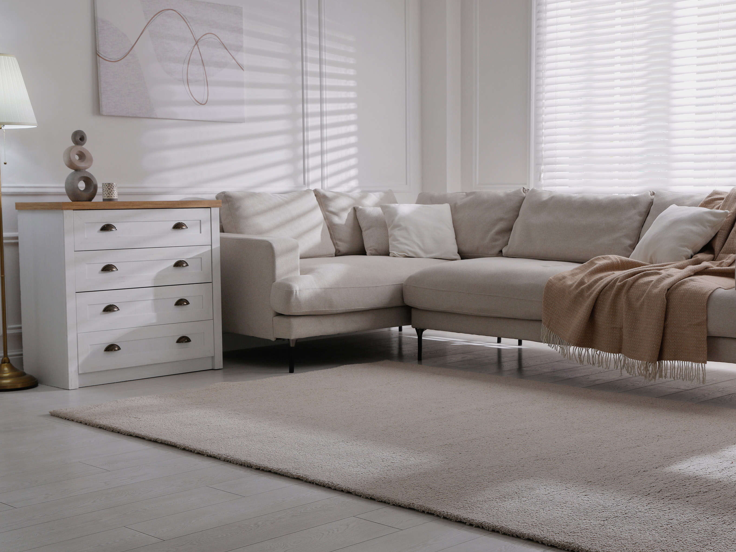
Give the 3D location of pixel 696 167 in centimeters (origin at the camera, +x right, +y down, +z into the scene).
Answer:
(180, -60, 487)

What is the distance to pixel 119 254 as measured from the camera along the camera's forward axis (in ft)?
12.8

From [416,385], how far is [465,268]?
74 centimetres

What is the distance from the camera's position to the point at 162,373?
411 cm

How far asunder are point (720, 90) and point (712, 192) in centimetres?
90

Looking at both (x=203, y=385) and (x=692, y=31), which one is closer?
(x=203, y=385)

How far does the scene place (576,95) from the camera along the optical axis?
17.9 feet

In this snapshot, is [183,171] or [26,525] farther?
[183,171]

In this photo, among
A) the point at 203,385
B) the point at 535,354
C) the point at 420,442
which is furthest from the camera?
the point at 535,354

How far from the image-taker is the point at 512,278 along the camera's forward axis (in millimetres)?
3963

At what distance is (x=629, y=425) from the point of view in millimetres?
2996

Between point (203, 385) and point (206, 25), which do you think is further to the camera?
point (206, 25)

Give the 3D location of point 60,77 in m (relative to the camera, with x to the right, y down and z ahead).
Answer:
(-1.45, -0.93, 4.26)

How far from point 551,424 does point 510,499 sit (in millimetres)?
840

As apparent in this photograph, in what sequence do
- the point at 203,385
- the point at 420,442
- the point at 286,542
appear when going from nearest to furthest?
the point at 286,542 < the point at 420,442 < the point at 203,385

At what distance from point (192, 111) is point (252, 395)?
1.86 meters

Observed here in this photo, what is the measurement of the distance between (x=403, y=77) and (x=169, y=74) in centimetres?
179

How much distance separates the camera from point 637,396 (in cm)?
352

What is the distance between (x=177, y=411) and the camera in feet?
10.8

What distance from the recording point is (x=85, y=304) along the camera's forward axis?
381cm

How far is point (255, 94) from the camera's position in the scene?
5.06m

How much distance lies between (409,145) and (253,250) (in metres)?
2.09

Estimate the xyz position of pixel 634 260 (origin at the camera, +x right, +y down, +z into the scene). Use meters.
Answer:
(1.20, -0.07, 4.02)
